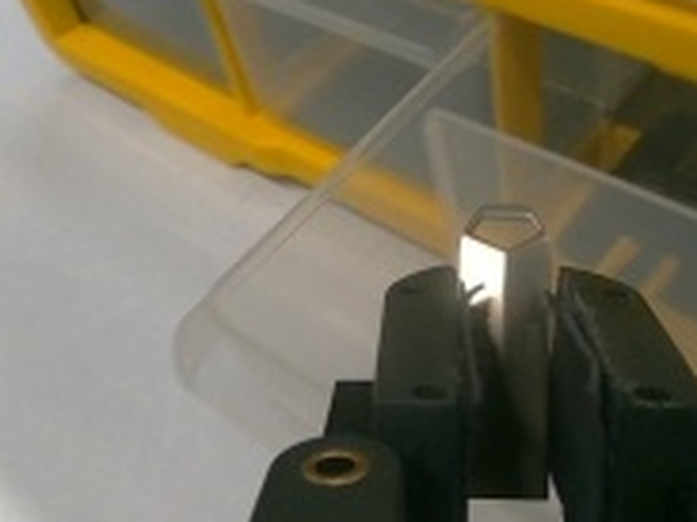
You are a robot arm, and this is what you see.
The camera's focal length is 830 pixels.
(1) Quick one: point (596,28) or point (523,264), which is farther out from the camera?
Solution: point (596,28)
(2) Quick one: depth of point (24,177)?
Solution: 36.1 cm
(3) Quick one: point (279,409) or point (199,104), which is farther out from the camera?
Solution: point (199,104)
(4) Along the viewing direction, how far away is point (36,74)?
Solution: 41.0 cm
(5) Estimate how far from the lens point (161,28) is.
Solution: 32.9 cm
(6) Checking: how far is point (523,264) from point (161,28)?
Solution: 26.1 cm
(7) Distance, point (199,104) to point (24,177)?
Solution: 8.7 cm
